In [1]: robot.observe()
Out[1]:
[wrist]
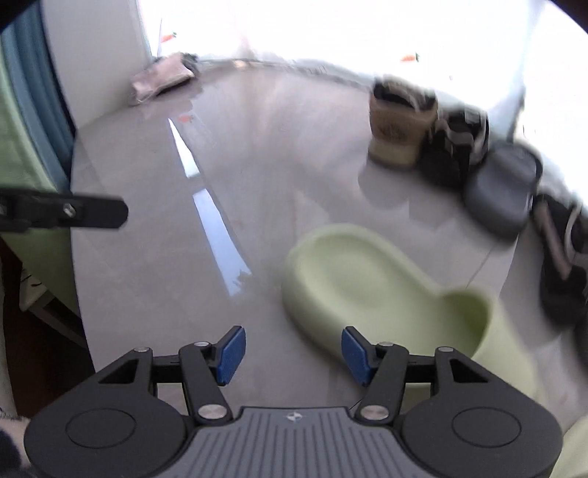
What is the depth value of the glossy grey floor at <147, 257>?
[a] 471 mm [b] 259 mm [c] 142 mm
b
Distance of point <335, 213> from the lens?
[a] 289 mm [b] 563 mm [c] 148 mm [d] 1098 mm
a
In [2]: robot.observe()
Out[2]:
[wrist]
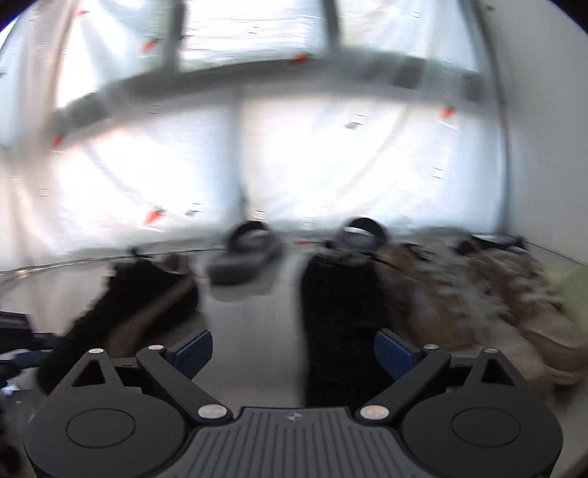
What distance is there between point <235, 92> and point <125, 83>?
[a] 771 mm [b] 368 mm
b
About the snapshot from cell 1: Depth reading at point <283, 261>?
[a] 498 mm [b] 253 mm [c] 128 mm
b
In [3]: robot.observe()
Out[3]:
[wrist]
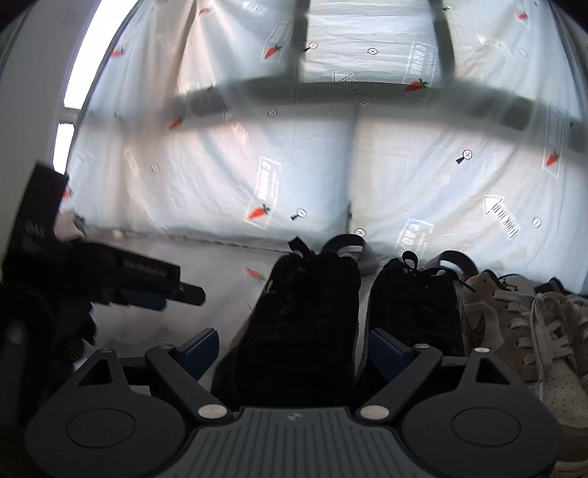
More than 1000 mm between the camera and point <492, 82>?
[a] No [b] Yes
a
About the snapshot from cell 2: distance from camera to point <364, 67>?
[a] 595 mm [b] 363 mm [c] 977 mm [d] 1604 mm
a
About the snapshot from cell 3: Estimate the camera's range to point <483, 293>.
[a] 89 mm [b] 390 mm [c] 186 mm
c
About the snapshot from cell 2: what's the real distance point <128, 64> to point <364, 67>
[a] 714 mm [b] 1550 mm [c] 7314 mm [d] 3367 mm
a
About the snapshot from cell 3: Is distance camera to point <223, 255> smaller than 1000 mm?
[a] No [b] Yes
b
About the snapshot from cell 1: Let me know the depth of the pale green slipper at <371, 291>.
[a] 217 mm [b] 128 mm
a
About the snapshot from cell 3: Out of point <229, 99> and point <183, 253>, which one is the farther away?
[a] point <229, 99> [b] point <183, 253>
a
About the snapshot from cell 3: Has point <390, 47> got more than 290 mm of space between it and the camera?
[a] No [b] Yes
b
